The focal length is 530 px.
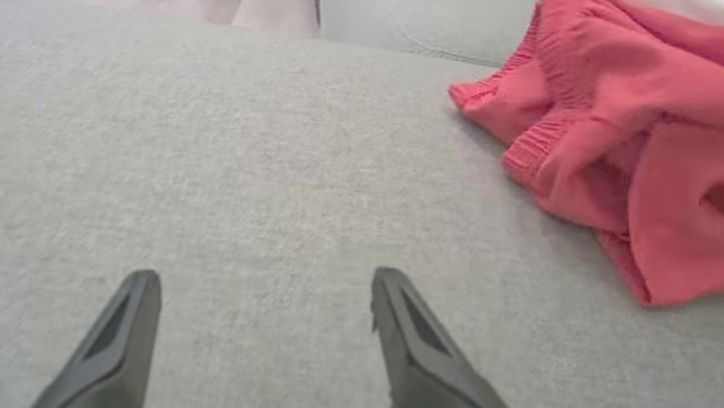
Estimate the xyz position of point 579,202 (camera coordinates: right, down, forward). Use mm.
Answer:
(92, 0, 250)

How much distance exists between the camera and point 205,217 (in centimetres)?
20.4

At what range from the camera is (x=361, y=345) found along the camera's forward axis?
177 mm

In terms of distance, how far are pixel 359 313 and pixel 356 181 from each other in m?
0.08

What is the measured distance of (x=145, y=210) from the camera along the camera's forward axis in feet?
0.65

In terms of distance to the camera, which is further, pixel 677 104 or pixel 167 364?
pixel 677 104

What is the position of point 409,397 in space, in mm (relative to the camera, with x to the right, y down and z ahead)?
(8, 31, 87)

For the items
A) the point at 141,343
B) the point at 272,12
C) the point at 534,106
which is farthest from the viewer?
the point at 272,12

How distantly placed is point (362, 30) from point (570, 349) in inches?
27.67

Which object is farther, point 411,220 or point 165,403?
point 411,220

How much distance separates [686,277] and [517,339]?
3.20 inches

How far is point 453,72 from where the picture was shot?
0.41 meters

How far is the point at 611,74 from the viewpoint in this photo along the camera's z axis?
0.25 metres

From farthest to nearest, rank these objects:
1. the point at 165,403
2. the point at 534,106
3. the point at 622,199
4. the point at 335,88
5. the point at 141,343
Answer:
the point at 335,88 → the point at 534,106 → the point at 622,199 → the point at 165,403 → the point at 141,343

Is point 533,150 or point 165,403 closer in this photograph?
point 165,403

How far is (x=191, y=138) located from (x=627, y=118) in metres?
0.18

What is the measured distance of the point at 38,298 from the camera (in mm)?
155

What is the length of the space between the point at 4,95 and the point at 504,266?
0.25 meters

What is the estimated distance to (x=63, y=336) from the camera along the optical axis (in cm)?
14.9

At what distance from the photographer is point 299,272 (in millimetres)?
194

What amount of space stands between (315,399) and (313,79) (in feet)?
0.75

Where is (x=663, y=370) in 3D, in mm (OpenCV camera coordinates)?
(106, 60, 205)

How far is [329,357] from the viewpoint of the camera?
17.1 cm
